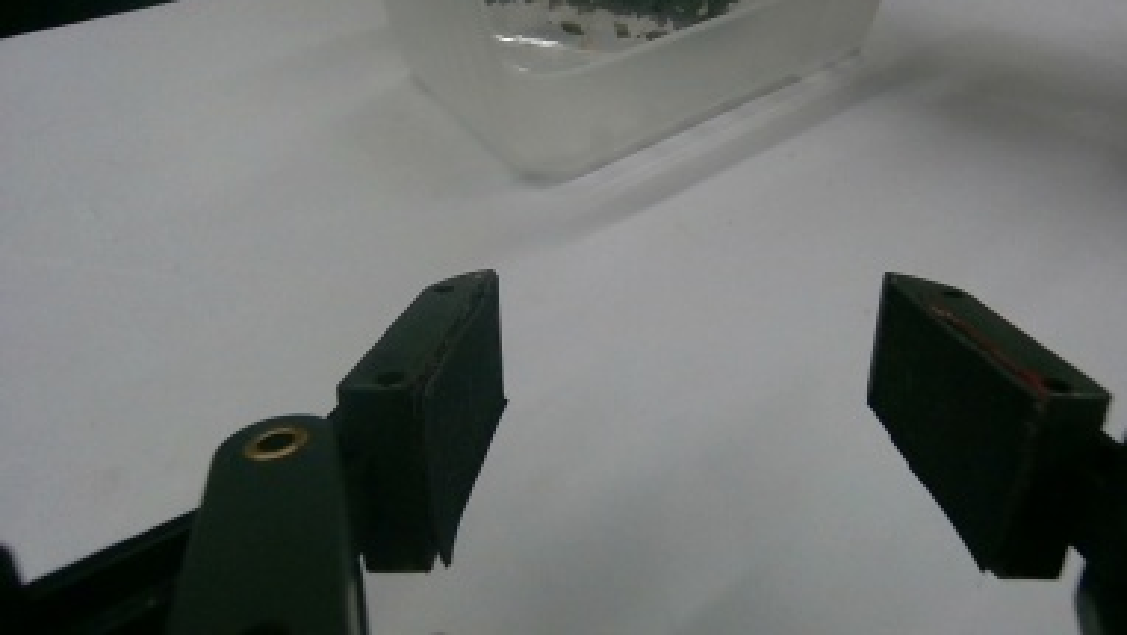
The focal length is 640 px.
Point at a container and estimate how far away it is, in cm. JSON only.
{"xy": [579, 36], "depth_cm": 33.7}
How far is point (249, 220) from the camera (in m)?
0.241
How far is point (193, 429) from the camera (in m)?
0.180
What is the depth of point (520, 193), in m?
0.256
